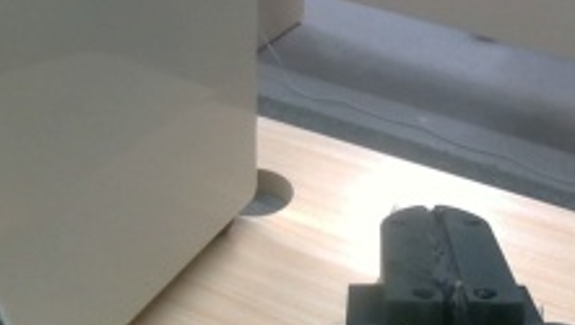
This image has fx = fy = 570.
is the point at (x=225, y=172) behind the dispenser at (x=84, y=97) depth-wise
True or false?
true

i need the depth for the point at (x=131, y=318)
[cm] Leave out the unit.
25.5

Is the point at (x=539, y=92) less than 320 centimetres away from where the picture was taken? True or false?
true

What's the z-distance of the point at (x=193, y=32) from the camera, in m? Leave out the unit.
0.232

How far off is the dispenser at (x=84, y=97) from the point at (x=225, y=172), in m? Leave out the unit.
0.107

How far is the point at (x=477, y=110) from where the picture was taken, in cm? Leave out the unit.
175.3

